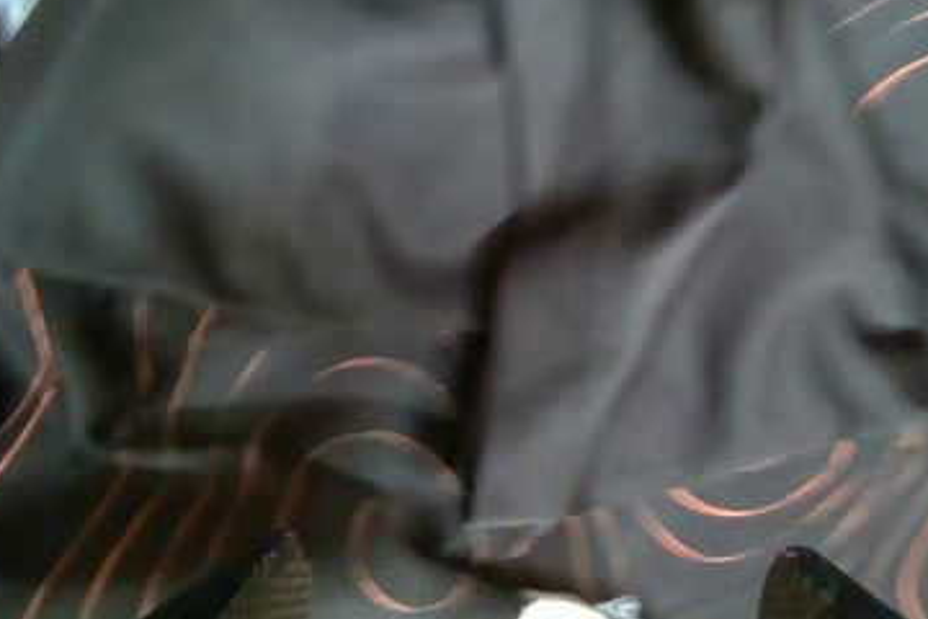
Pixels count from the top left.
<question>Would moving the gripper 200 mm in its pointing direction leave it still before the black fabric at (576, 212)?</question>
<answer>No</answer>
